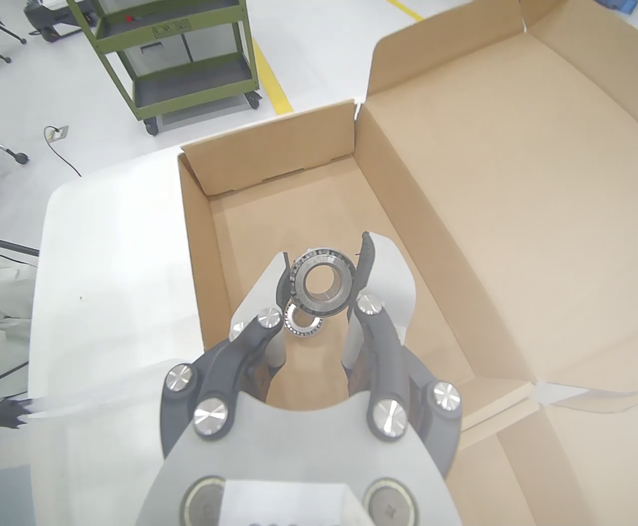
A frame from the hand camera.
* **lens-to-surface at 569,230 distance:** 0.166 metres.
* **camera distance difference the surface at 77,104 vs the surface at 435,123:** 1.174 metres.
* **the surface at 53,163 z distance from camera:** 1.185 metres.
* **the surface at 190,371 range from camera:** 0.072 metres.
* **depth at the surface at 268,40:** 1.595 metres.
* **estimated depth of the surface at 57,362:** 0.231 metres.
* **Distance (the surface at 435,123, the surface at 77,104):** 2.165 metres.
